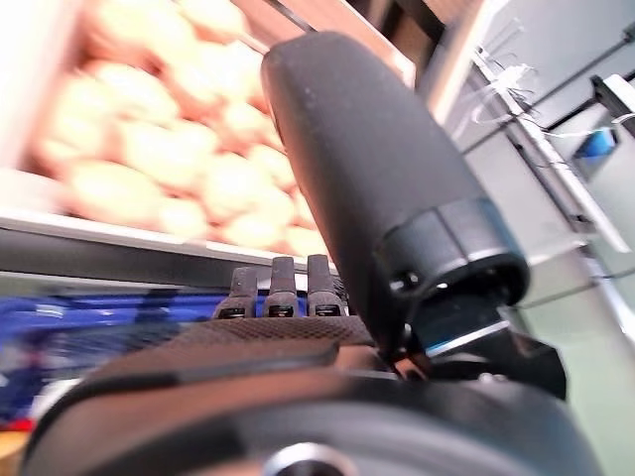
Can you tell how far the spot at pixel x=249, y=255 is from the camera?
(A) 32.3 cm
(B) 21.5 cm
B
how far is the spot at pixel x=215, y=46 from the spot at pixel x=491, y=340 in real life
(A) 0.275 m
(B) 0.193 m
A
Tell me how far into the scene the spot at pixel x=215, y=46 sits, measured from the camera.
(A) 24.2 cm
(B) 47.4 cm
A
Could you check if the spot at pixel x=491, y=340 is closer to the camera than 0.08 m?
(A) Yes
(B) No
A
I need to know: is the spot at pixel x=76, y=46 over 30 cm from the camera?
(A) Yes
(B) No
B
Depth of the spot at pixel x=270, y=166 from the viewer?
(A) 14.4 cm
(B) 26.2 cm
B
